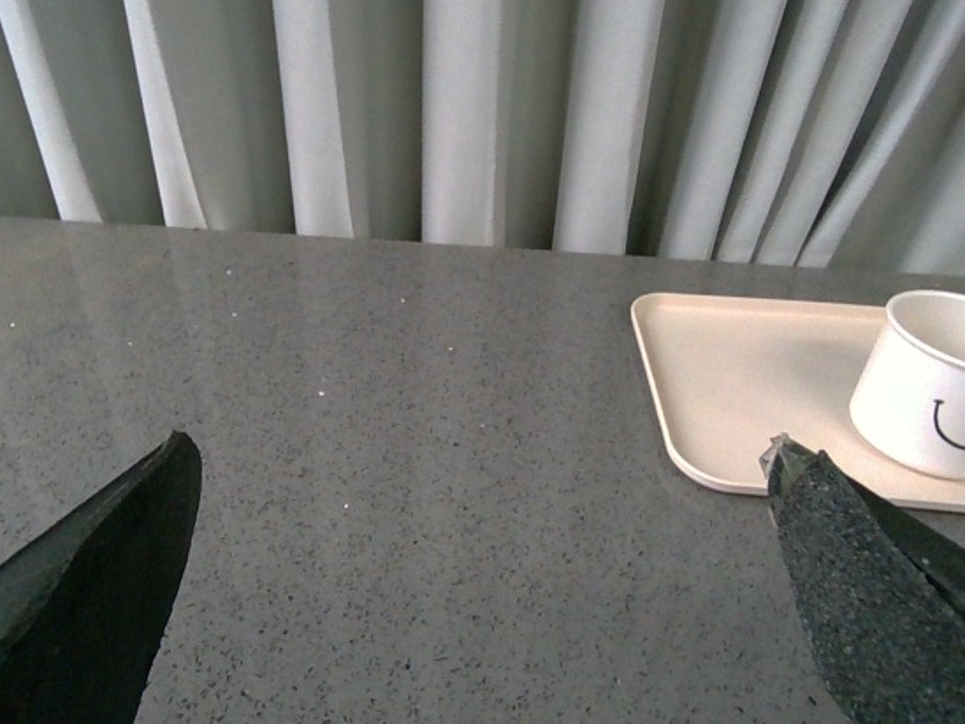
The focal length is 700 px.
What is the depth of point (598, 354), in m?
0.535
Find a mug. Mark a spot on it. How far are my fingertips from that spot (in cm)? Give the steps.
Where the fingertips would meet: at (476, 460), depth ≈ 10.2 cm
Mug: at (914, 403), depth ≈ 40.5 cm
Ahead = object depth − fingertip depth = 40.5 − 10.2 = 30.3 cm
Right of the fingertips ≈ 28.2 cm
Down from the fingertips ≈ 3.1 cm
Total distance = √(ahead² + right² + down²) = √(30.3² + 28.2² + 3.1²) = 41.5 cm
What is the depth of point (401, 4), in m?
0.604
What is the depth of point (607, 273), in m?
0.654
